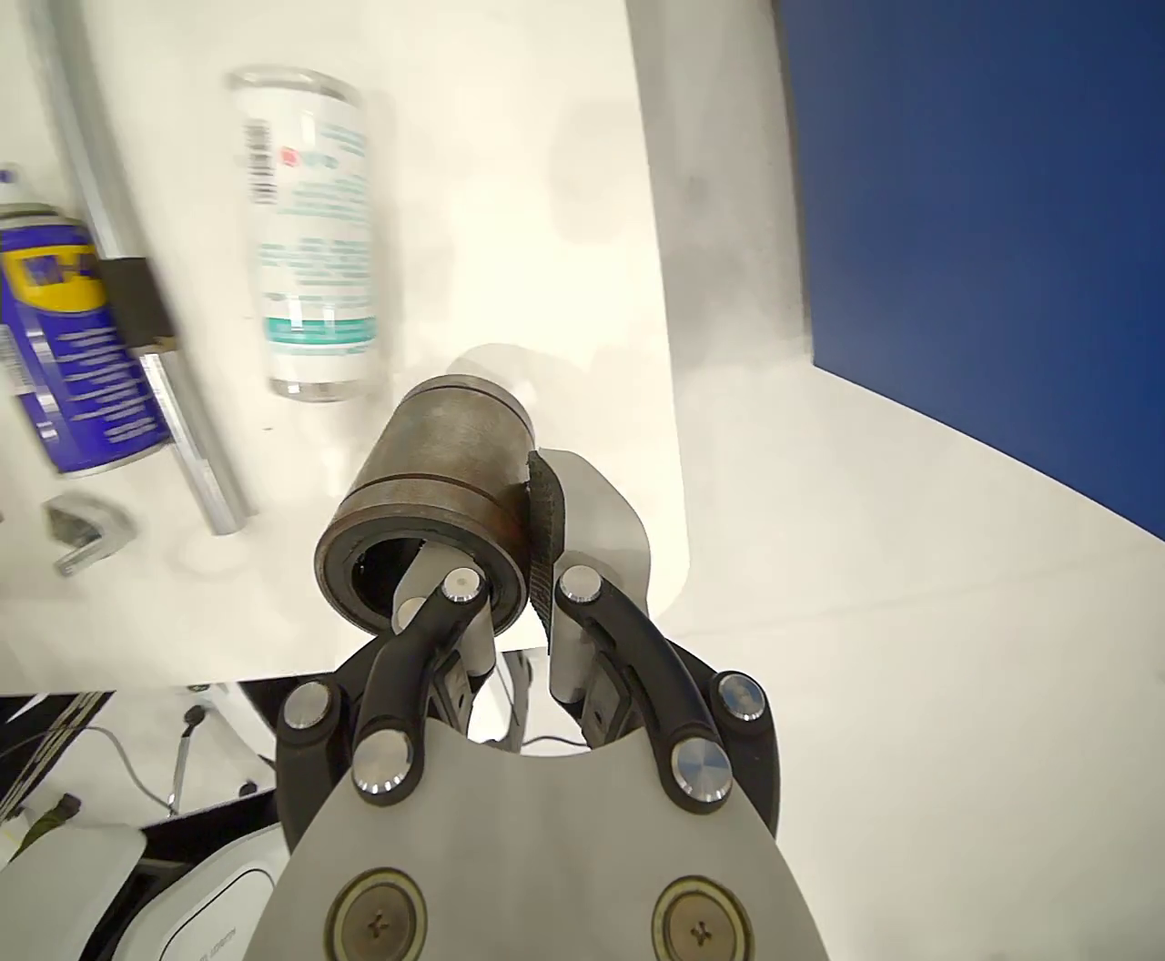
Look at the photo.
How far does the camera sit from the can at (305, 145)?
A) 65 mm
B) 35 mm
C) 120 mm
C)
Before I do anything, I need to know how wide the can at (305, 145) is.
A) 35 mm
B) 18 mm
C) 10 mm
A)
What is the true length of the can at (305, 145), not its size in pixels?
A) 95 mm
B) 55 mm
A)
